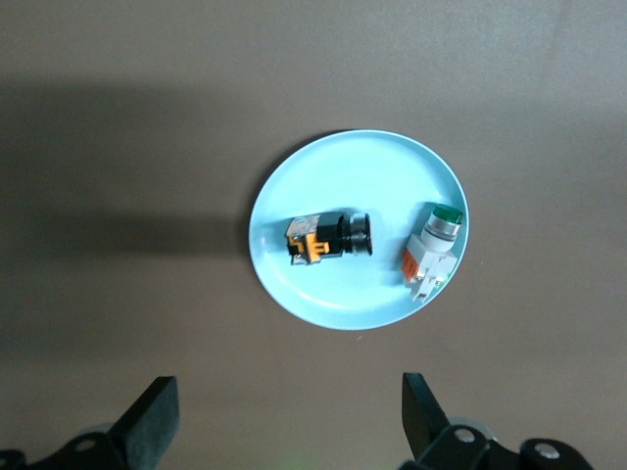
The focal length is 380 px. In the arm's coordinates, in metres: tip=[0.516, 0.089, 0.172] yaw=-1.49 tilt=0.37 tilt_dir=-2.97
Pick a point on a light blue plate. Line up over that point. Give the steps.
Light blue plate: at (379, 173)
Going straight down, the gripper lands at: (296, 233)
Gap right in the picture ≈ 0.069 m
Gap up in the picture ≈ 0.038 m
Picture right, in the arm's axes = (cos(yaw), sin(yaw)) = (cos(-1.49), sin(-1.49)) = (0.081, -0.997)
Picture up, in the arm's axes = (-sin(yaw), cos(yaw)) = (0.997, 0.081)
Move = gap right × picture right + gap up × picture up = 0.069 × (0.081, -0.997) + 0.038 × (0.997, 0.081) = (0.043, -0.066) m
New position = tip + move = (0.516, 0.089) + (0.043, -0.066) = (0.559, 0.023) m
Length of the move = √(0.043² + (-0.066)²) = 0.079 m
Lined up before the move (within 0.02 m)? 0.079 ≥ 0.02, so no
